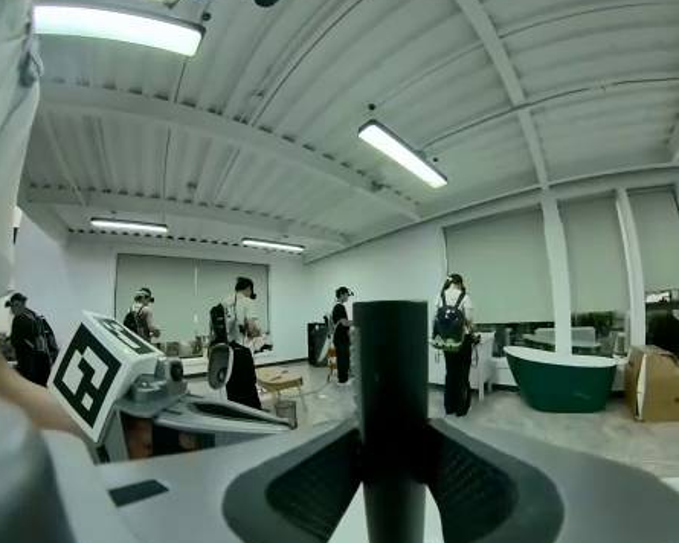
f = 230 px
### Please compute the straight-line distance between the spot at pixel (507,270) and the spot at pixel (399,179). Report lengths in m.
1.91 meters.

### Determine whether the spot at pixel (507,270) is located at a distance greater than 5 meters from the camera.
No.

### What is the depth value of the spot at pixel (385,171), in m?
2.64 meters.

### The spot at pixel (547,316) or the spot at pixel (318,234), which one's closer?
The spot at pixel (547,316).

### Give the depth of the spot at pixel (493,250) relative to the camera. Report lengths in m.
2.78 meters.

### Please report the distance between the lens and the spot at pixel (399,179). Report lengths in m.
2.78 meters.

